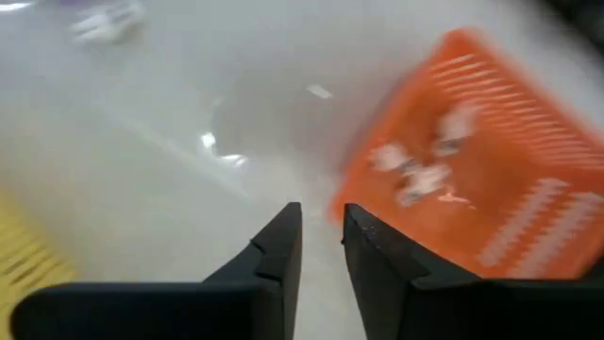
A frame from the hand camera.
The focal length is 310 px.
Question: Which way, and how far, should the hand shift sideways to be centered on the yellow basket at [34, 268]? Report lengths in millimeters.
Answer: Left by 175 millimeters

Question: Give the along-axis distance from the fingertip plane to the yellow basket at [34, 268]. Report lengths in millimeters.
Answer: 58 millimeters

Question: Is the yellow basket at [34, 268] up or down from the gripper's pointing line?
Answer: Down

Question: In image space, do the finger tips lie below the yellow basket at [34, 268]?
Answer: No

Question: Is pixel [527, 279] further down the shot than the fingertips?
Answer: Yes

